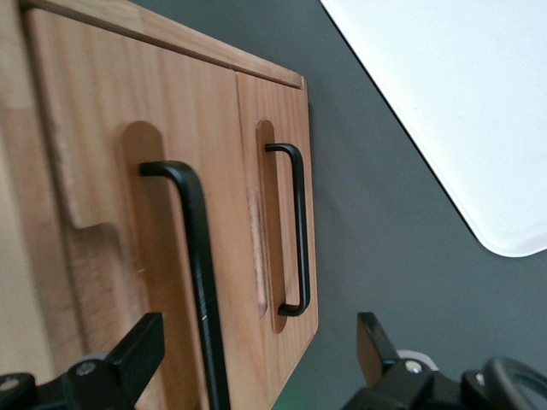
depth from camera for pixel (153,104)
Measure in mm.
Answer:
180 mm
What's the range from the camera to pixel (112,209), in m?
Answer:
0.156 m
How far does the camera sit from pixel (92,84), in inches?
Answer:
5.8 in
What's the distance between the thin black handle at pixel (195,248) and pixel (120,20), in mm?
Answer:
120 mm
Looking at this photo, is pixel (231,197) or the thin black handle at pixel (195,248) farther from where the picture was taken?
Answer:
pixel (231,197)
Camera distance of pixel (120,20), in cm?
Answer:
16.3 cm
